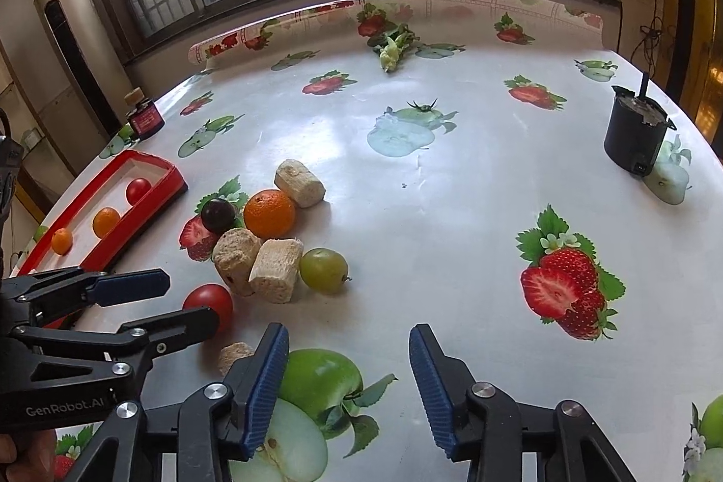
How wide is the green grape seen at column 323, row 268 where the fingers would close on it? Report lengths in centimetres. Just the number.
2.8
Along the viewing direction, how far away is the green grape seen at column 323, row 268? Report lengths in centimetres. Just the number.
17.1
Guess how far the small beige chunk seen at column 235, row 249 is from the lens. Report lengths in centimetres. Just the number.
18.6
